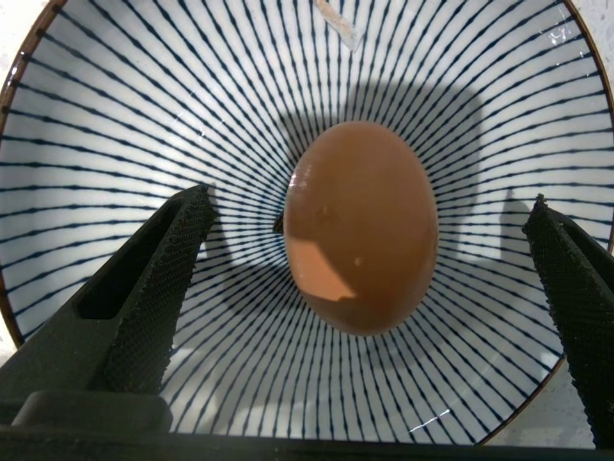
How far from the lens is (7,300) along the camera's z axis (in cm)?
10.3

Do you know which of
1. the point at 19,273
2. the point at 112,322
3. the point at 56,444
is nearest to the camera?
the point at 56,444

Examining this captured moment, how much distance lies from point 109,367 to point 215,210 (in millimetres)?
70

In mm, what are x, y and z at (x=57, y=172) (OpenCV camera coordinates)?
(-64, -15, 110)

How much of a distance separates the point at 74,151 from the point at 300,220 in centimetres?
6.5

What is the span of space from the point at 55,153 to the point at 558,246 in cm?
13.1

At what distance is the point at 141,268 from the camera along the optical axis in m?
0.094

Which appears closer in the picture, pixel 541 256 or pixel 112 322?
pixel 112 322

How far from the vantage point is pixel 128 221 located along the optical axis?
125 millimetres

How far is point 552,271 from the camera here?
10.3 cm

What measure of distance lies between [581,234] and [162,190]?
11.7 cm

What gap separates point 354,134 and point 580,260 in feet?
0.197

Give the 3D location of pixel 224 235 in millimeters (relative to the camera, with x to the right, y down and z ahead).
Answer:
(-27, 2, 137)

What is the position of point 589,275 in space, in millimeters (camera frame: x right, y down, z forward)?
(63, 10, 87)

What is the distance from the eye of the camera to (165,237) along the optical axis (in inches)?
3.84

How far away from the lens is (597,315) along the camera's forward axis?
83 mm

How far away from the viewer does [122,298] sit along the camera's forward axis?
88mm

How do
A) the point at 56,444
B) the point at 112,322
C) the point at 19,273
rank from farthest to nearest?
the point at 19,273 → the point at 112,322 → the point at 56,444

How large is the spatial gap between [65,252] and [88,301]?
0.041 meters

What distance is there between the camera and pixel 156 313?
90 mm

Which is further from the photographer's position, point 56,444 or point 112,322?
point 112,322

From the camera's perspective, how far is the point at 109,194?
0.120m

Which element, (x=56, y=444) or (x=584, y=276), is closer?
(x=56, y=444)
